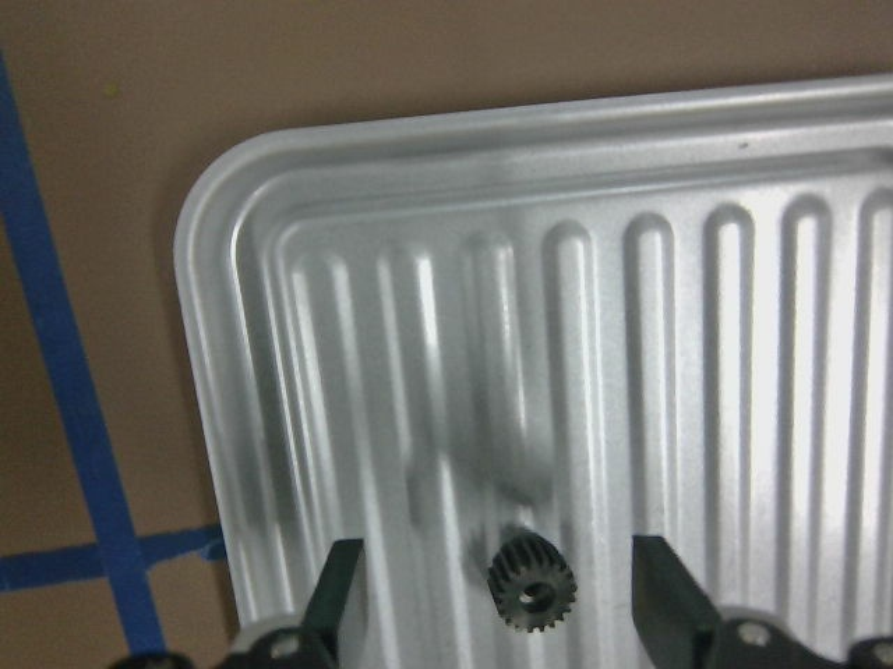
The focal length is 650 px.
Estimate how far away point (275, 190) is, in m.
0.152
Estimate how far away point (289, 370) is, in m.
0.161
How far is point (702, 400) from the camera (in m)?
0.173
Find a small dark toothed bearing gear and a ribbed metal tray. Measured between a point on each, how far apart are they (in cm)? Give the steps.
Small dark toothed bearing gear: pixel (532, 584), depth ≈ 16.9 cm
Ribbed metal tray: pixel (588, 324), depth ≈ 16.6 cm
Offset in the image plane ≈ 6.9 cm
Depth offset = 16.9 − 16.6 = 0.3 cm
Straight-line distance = √(offset in the image plane² + depth offset²) = √(6.9² + 0.3²) = 6.9 cm
